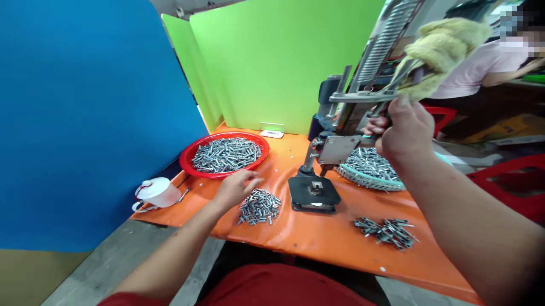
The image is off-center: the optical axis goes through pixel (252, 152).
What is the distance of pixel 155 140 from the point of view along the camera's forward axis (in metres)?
0.448

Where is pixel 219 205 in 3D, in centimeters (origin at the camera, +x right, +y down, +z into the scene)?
(-6.8, 14.5, 27.2)

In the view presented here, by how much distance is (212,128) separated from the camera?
85.3 centimetres

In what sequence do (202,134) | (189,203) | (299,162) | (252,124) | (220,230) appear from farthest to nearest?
(252,124) > (202,134) > (299,162) > (189,203) > (220,230)

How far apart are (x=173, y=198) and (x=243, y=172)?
0.960ft

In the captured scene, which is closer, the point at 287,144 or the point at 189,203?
the point at 189,203

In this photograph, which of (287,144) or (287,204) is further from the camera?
(287,144)

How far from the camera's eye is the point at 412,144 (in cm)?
17.6

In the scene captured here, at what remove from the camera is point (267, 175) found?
50.4 centimetres

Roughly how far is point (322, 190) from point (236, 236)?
29.0 centimetres

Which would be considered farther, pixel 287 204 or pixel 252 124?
pixel 252 124

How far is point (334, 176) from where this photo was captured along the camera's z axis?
473mm

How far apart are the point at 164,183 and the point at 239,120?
0.585 meters

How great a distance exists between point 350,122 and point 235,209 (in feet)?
1.322

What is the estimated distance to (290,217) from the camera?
0.364 meters

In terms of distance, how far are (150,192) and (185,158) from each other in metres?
0.175

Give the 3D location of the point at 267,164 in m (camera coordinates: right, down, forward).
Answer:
(0.058, 0.068, 0.556)

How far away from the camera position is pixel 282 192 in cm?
43.3

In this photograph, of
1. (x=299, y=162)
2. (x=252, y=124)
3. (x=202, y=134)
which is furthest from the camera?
(x=252, y=124)

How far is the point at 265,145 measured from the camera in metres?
0.512

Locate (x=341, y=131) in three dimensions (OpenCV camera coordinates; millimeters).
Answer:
(142, -44, 214)

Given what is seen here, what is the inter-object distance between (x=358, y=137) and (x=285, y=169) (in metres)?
0.332

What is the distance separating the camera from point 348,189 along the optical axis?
0.418 metres
